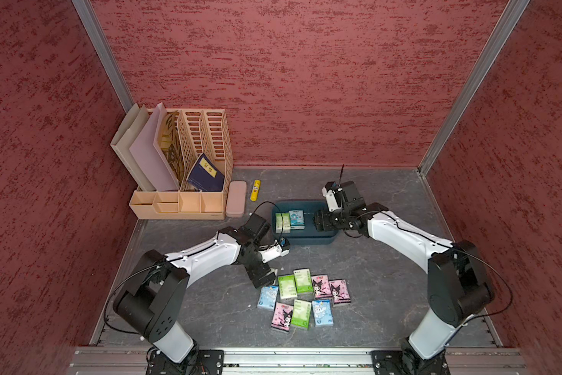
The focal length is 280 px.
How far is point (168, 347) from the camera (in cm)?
57.0
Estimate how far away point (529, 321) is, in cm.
74.8
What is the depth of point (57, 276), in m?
0.707
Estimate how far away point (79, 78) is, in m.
0.784
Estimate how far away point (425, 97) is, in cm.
100.8
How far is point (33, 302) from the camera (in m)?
0.640
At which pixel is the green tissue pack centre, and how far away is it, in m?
(303, 277), 0.886 m
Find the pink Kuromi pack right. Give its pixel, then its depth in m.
(339, 289), 0.868 m
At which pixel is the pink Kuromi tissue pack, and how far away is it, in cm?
(322, 289), 86.8 cm
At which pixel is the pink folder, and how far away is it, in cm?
(156, 170), 98.8 cm
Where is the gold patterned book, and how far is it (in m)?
(171, 144), 1.031 m
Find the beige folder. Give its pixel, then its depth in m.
(132, 125), 0.931 m
